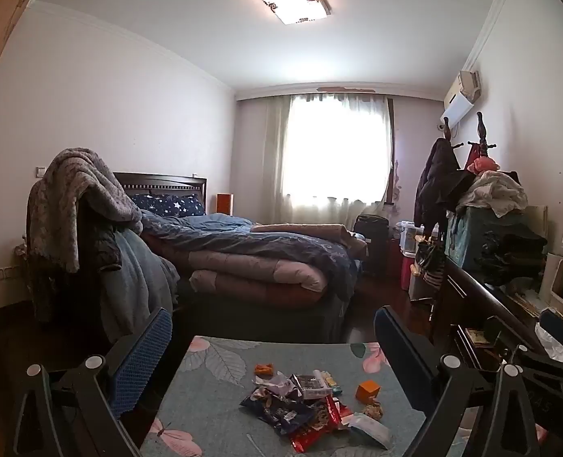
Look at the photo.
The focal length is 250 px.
| pixel (379, 264) depth | 290 cm |
| bed (x, y) | (259, 259) |
